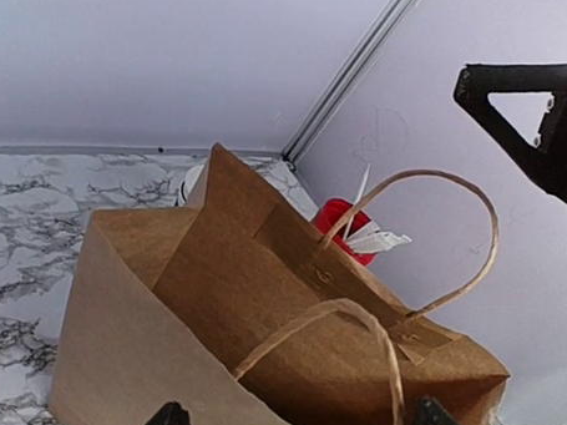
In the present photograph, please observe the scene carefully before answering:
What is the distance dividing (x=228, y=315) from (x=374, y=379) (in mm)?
123

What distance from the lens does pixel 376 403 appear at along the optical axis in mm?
310

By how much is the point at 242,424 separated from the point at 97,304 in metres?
0.093

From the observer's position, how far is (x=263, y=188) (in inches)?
10.17

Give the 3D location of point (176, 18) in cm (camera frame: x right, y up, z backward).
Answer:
(-16.2, 28.9, -57.0)

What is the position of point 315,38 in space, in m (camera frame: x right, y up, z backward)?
(0.061, 0.335, -0.760)

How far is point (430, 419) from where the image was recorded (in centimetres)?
8.0

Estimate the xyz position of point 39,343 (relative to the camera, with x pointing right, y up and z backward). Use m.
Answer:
(-0.267, -0.143, -0.393)

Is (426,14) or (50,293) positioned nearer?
(50,293)

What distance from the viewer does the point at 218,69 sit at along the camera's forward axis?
27.47 inches

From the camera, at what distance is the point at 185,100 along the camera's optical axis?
710 mm

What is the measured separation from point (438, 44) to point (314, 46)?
245mm

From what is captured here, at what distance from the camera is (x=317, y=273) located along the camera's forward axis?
0.274 meters

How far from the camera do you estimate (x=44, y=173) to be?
55.4cm

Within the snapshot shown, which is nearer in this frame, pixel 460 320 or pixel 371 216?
pixel 460 320

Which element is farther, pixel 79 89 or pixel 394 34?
pixel 394 34

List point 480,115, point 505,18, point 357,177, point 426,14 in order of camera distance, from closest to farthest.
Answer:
point 480,115, point 505,18, point 426,14, point 357,177

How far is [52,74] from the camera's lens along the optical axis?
52.3cm

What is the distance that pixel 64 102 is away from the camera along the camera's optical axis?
0.571m

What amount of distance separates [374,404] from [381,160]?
61.9 centimetres

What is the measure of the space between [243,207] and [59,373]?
0.196 meters

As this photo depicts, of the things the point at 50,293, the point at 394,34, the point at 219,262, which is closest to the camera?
the point at 219,262

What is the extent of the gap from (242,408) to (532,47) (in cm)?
74.0
